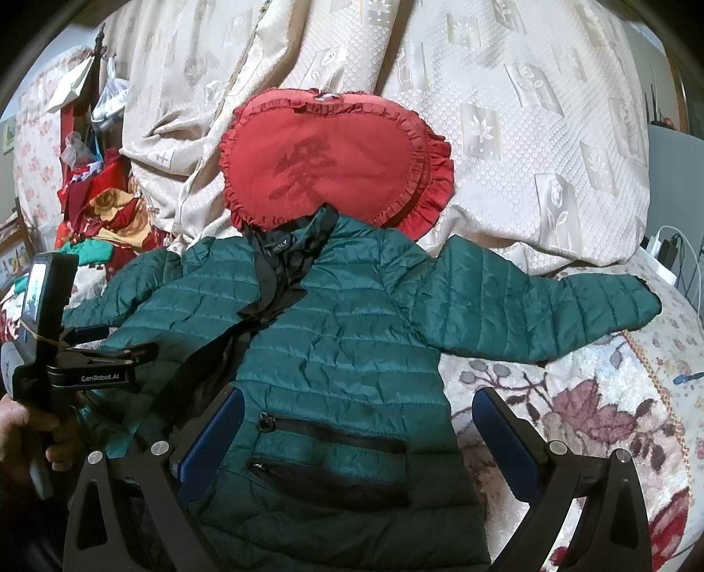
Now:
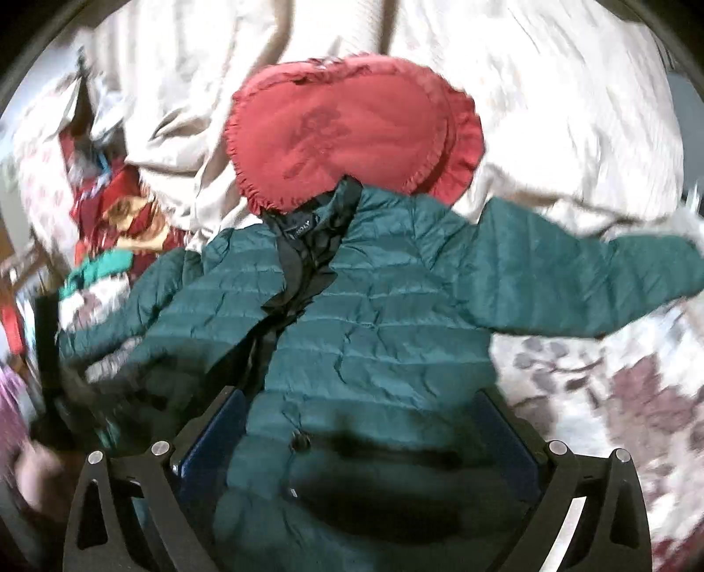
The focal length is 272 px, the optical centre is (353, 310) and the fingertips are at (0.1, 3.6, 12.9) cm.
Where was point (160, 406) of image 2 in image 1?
[136, 388]
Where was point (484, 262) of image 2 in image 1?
[439, 292]
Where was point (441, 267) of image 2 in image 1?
[400, 294]
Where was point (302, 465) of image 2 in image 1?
[268, 443]
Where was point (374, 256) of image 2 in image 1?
[342, 278]
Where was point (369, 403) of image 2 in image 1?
[328, 396]
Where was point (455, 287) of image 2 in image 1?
[410, 312]
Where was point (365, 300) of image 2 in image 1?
[331, 316]
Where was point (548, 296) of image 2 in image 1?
[494, 324]
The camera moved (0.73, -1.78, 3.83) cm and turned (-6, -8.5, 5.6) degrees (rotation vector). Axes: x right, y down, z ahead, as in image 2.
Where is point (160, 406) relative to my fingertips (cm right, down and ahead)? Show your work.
In image 1: (136, 388)
Lens distortion: too large to triangulate
Estimated depth ≈ 21.2 cm
Right of the camera ≈ -19.7 cm
Down from the camera ≈ 9.8 cm
From the fingertips = (right, down, depth) − fingertips = (-19.7, 9.8, 21.2) − (0.1, 3.6, 12.9) = (-19.8, 6.2, 8.3) cm
Would closing now pinch that exact spot? no
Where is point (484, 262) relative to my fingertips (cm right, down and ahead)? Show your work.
In image 1: (439, 292)
Lens distortion: too large to triangulate
Estimated depth ≈ 26.6 cm
Right of the camera ≈ 14.1 cm
Down from the camera ≈ -5.2 cm
From the fingertips = (right, down, depth) − fingertips = (14.1, -5.2, 26.6) − (0.1, 3.6, 12.9) = (14.0, -8.8, 13.7) cm
Would closing now pinch that exact spot? no
